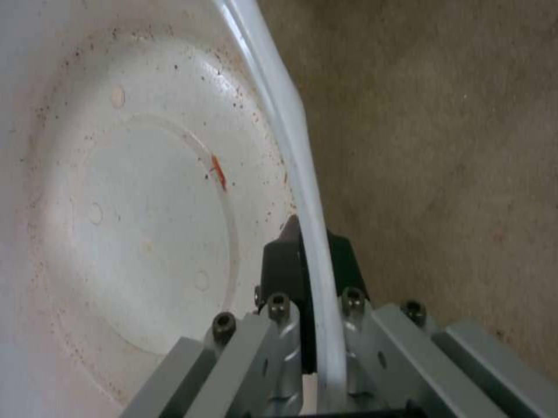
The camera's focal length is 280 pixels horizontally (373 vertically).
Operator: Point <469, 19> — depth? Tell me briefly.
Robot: About 57.4 cm from the camera.
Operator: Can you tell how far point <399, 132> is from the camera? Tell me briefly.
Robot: I'd estimate 63.0 cm.
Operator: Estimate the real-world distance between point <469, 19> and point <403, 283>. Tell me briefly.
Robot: It's about 43.7 cm.
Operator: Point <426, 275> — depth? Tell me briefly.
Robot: Depth: 64.7 cm.
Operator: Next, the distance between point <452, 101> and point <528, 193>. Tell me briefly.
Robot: Somewhere around 21.2 cm.
